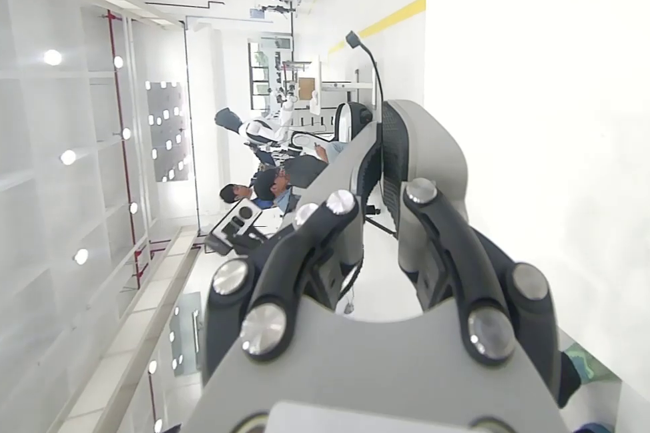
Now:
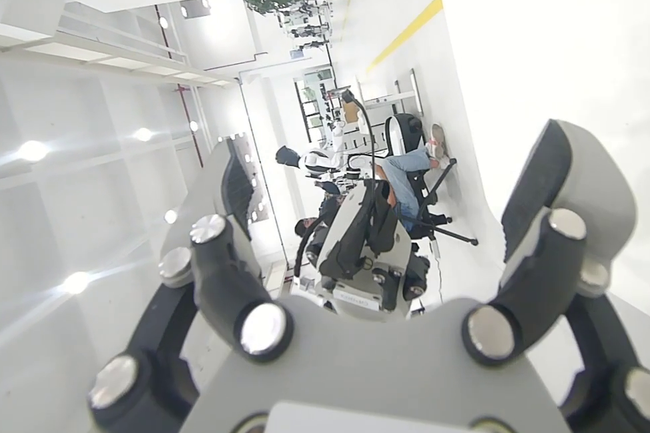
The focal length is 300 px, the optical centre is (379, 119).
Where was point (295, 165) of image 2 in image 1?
[235, 130]
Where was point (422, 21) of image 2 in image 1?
[395, 19]
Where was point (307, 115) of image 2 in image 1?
[255, 81]
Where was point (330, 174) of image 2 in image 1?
[269, 146]
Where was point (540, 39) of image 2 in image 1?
[501, 77]
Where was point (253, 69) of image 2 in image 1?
[203, 17]
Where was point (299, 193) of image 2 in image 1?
[228, 158]
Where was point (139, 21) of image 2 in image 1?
out of view
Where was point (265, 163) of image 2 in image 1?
[196, 121]
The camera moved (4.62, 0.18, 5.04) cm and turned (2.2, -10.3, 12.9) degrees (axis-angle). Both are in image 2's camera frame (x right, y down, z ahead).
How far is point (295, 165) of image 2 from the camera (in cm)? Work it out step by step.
Match in image 1: (235, 130)
Lens distortion: small
With the camera's turn undone = (235, 130) rotated by (-2.2, 10.3, -12.9) degrees = (303, 165)
Disparity in x = 303 − 295 = 8 px, too small to triangulate
Depth by eye ≈ 303.5 cm
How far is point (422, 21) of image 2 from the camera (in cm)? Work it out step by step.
Match in image 1: (395, 19)
Lens distortion: small
With the camera's turn undone = (395, 19) rotated by (-2.2, 10.3, -12.9) degrees = (427, 23)
Disparity in x = 427 − 422 = 5 px, too small to triangulate
Depth by eye ≈ 240.5 cm
